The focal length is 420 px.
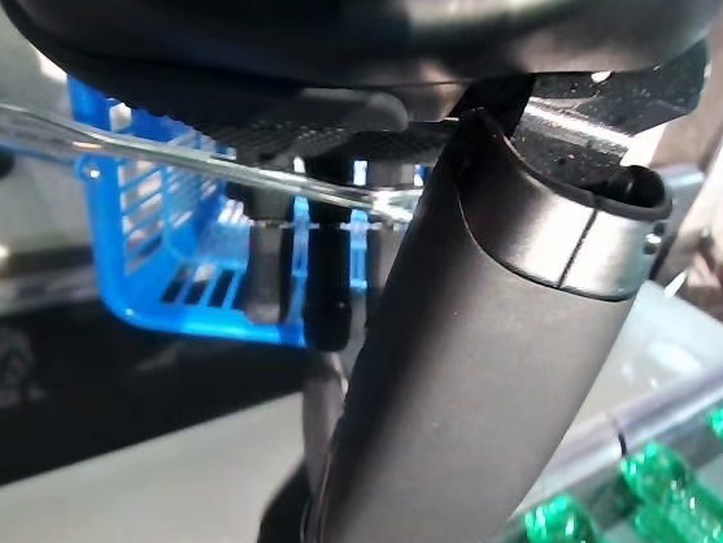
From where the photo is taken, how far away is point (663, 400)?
1.486 ft

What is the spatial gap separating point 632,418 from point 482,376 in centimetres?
46.6

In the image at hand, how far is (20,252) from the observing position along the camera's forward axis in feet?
1.92

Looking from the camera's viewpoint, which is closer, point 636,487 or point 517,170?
point 517,170

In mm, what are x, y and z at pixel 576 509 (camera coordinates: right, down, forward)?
(197, 219, 386)

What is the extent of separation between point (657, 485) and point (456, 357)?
0.49m

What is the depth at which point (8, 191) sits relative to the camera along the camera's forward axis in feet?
1.78

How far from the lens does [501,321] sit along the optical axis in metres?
0.07

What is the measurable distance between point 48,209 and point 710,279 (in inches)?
54.75

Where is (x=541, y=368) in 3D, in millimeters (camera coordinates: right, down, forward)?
(30, 16, 69)

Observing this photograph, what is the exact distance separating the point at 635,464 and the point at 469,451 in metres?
0.48

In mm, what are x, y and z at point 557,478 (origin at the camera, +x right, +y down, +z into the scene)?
(180, 191, 387)

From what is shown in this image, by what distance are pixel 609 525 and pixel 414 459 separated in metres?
0.48

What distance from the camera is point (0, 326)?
507 millimetres

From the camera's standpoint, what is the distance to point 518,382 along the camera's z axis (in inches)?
2.76

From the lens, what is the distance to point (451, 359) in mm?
70

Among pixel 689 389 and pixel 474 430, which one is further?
pixel 689 389

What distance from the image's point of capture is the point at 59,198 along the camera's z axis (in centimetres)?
56.9

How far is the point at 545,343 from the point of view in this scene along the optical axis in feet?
0.22

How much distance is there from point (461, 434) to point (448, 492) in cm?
1.3
